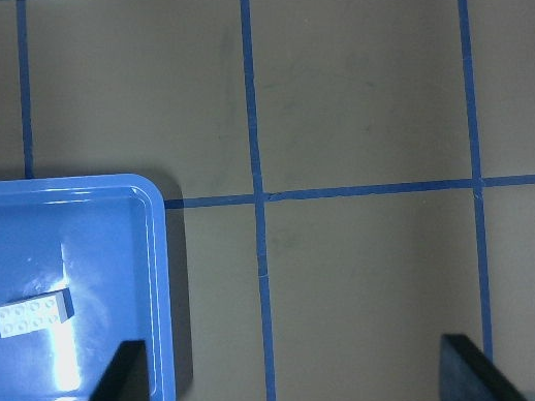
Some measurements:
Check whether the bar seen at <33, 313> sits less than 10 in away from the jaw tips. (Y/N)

N

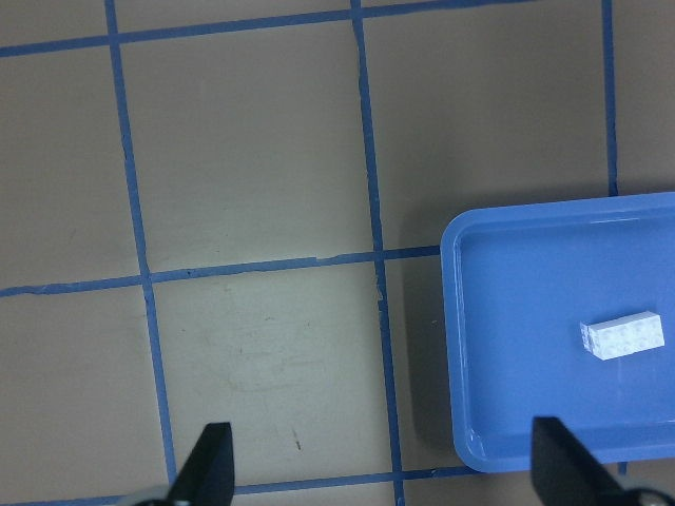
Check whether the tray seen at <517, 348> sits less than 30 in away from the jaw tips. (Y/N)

Y

